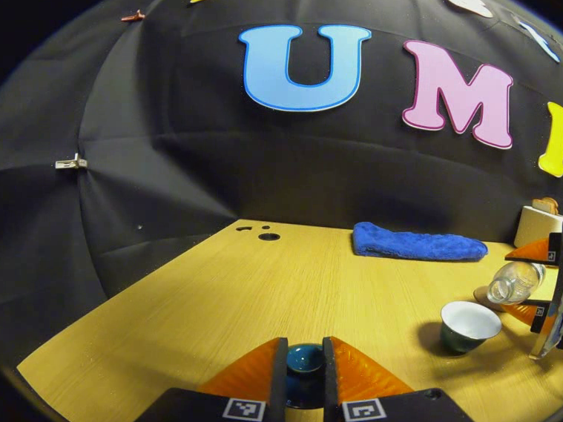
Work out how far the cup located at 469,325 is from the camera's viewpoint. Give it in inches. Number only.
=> 7.1
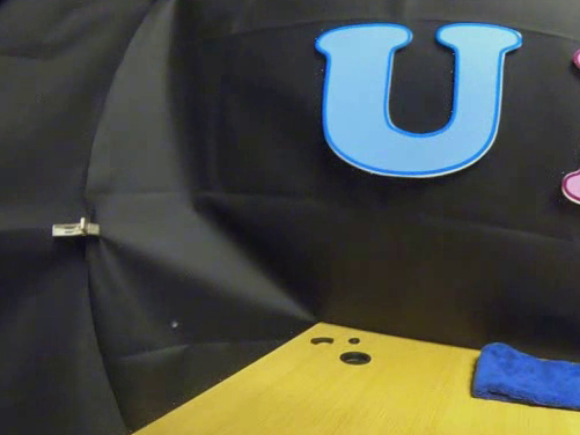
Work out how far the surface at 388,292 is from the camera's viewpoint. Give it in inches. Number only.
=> 25.7
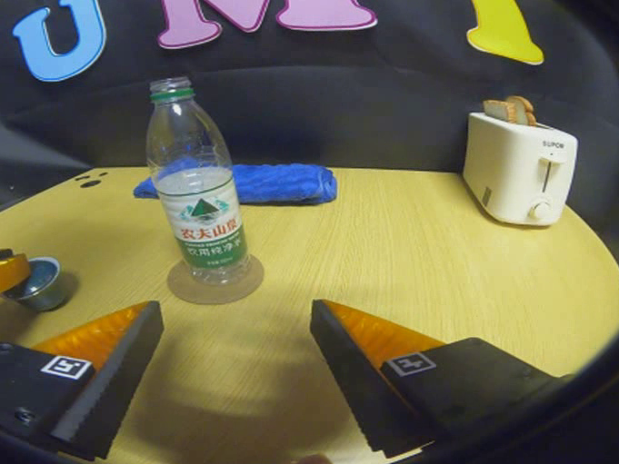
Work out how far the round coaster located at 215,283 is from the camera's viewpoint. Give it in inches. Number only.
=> 10.1
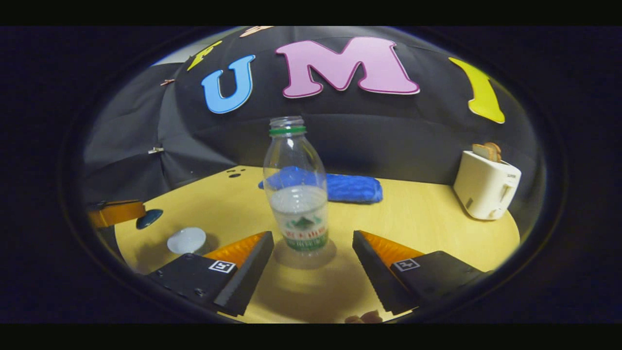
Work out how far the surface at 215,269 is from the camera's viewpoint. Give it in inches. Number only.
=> 2.7
